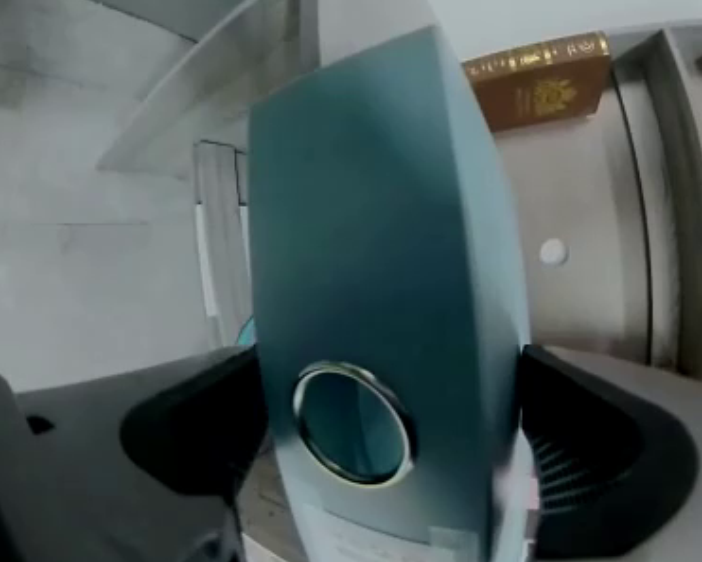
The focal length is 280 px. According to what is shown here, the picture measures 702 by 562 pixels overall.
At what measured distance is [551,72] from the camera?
247mm

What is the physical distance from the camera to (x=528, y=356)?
2.89 inches

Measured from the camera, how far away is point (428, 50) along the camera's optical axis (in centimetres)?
4.8

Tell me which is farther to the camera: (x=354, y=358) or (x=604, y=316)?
(x=604, y=316)

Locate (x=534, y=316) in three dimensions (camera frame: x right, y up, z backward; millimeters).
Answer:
(327, -79, -462)

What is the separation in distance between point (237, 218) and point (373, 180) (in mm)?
532

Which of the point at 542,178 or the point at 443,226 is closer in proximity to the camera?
the point at 443,226

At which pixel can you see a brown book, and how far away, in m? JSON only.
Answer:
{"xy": [542, 87], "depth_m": 0.279}

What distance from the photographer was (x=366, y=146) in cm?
5.7

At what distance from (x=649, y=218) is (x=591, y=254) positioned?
11.8cm

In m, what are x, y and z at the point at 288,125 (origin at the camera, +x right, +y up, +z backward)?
(-0.017, 0.039, -0.066)

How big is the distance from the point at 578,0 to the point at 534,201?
0.427 m

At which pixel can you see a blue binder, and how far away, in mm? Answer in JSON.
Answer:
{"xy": [379, 233], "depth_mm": 60}

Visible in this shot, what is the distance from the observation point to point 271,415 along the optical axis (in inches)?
3.23

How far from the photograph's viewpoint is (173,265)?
0.698 meters

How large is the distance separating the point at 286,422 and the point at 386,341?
0.156 feet

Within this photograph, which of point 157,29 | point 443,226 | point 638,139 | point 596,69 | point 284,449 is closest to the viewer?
point 443,226

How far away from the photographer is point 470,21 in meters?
0.393

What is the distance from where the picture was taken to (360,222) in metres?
0.061
